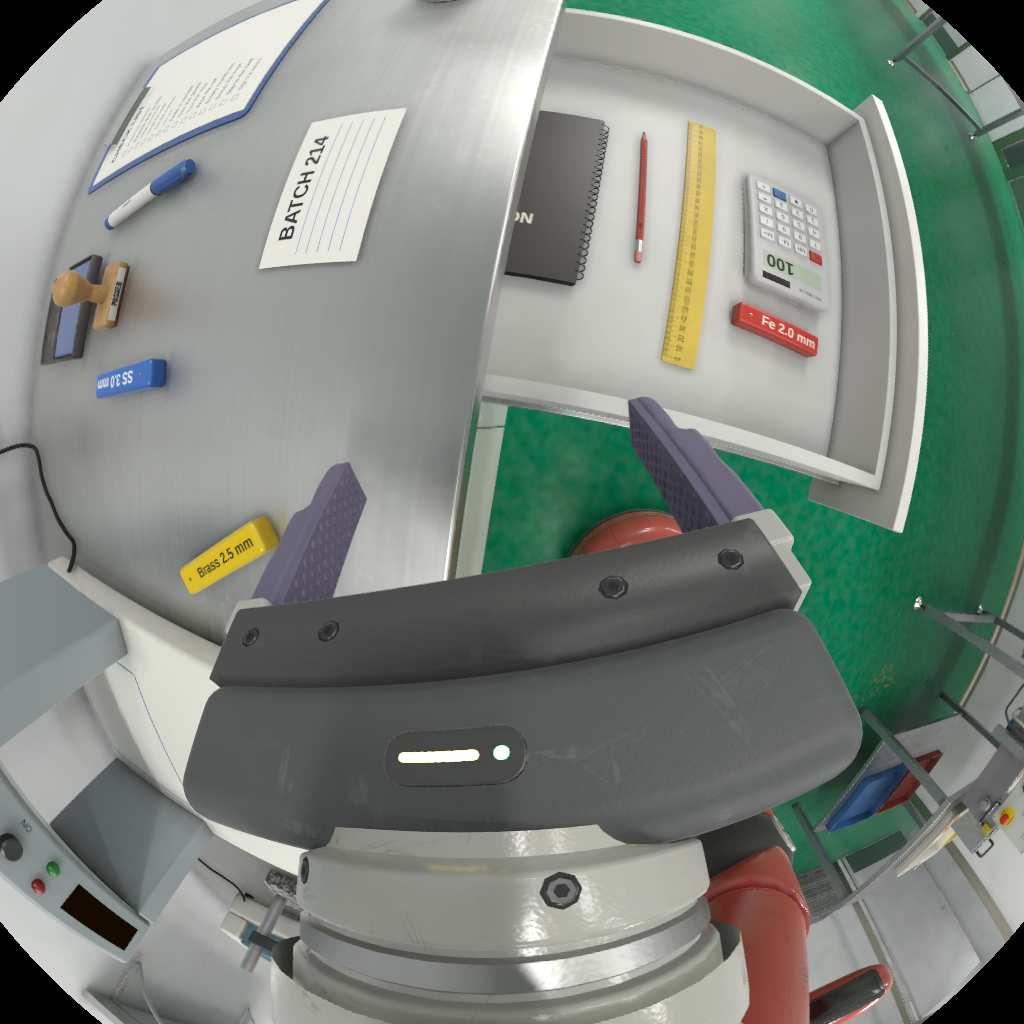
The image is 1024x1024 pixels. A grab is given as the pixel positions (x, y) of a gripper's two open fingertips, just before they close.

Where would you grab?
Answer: [[769, 351], [774, 313]]

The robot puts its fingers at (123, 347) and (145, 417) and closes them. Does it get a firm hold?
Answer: Yes

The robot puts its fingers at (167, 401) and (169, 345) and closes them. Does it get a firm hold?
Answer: No

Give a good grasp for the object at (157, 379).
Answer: [[133, 407], [135, 354]]

